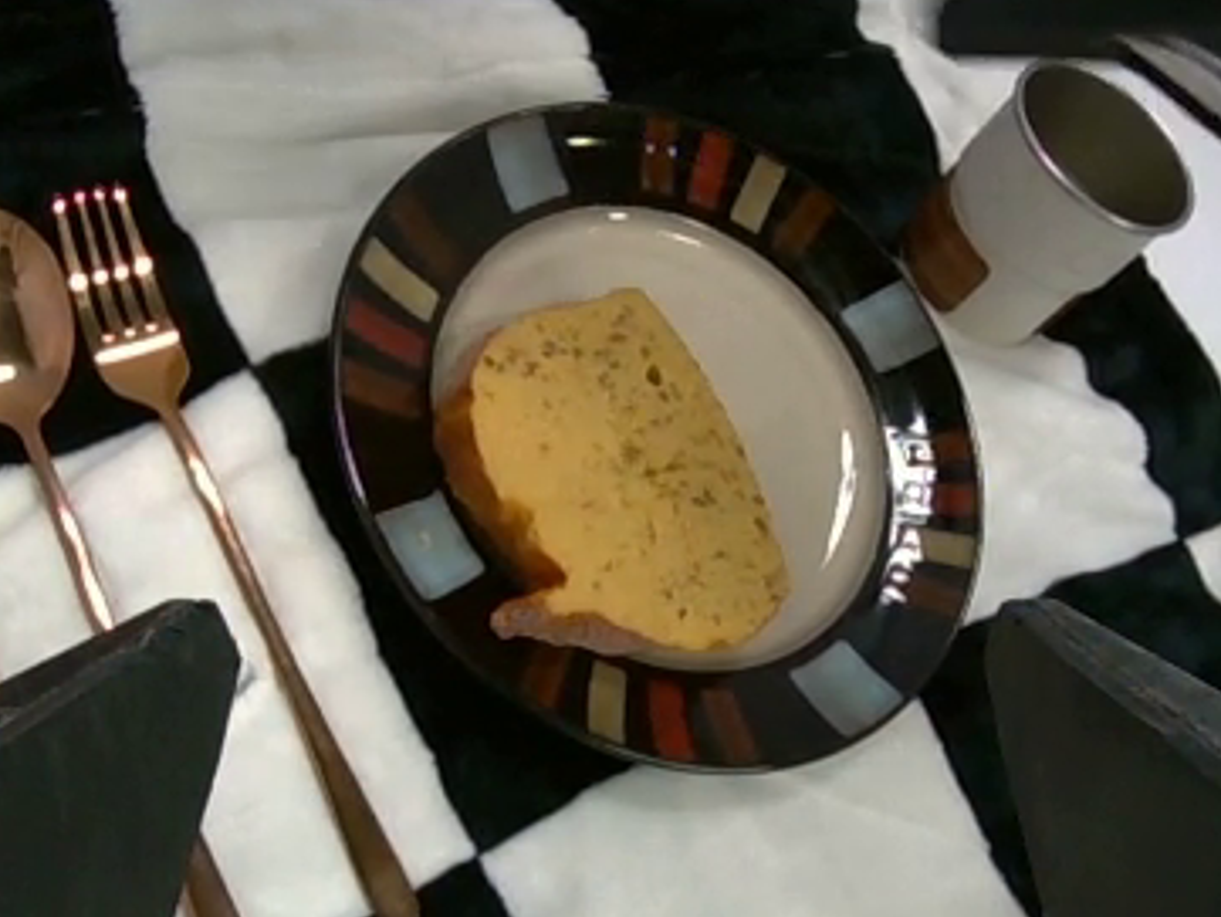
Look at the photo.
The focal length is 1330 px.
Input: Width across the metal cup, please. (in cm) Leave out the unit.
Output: 6.7
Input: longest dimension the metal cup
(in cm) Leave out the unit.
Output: 10.2
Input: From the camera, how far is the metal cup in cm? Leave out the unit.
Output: 46.2
